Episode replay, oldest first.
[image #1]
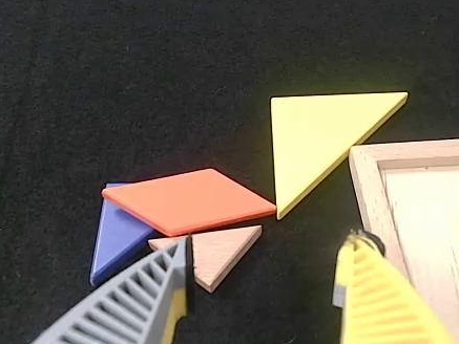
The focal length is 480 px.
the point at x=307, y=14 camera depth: 29.2 centimetres
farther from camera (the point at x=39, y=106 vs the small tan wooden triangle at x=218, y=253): The point at x=39, y=106
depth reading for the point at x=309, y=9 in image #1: 29.4 centimetres
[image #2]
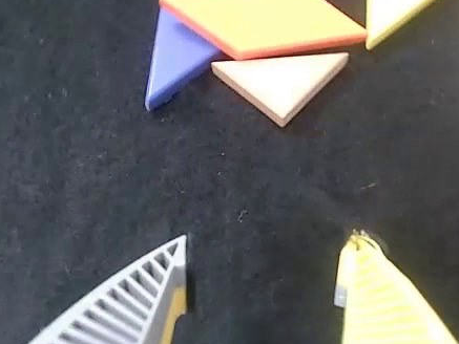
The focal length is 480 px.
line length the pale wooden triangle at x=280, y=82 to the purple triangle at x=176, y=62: 3.8 centimetres
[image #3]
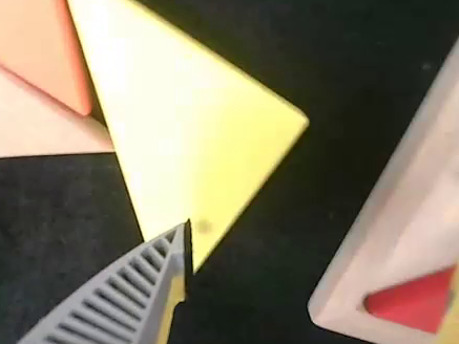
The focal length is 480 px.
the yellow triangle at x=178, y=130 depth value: 12.4 centimetres
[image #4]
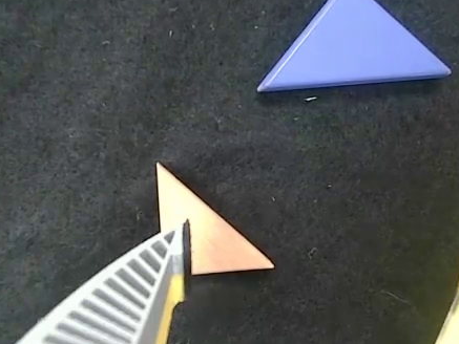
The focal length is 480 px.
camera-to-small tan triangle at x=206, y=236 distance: 14.2 centimetres
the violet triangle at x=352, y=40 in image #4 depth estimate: 14.6 centimetres
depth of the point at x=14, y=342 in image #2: 15.6 centimetres
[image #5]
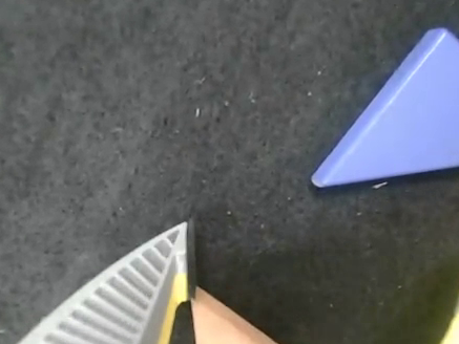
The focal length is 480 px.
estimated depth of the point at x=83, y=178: 11.7 centimetres
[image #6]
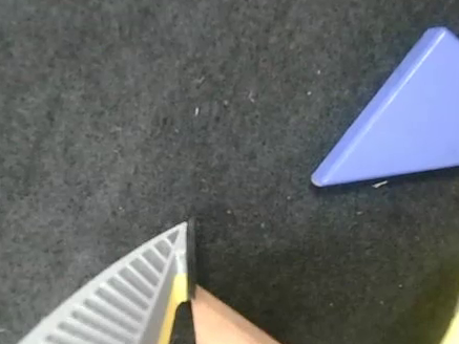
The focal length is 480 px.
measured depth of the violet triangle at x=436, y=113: 10.9 centimetres
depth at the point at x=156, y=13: 11.0 centimetres
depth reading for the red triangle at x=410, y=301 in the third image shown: 14.9 centimetres
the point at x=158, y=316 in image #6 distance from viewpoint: 9.8 centimetres
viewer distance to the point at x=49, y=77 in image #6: 11.2 centimetres
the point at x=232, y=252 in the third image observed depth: 14.7 centimetres
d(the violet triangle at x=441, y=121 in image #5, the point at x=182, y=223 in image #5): 6.5 centimetres
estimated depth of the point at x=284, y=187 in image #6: 12.1 centimetres
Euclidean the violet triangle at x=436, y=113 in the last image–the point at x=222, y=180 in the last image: 5.2 centimetres
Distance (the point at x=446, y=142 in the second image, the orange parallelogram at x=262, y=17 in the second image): 7.6 centimetres
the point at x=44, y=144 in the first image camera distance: 24.5 centimetres
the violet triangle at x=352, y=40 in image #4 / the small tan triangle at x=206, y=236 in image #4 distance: 7.4 centimetres
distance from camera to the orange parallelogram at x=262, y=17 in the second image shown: 16.8 centimetres
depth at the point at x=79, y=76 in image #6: 11.2 centimetres
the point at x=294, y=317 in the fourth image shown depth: 15.7 centimetres
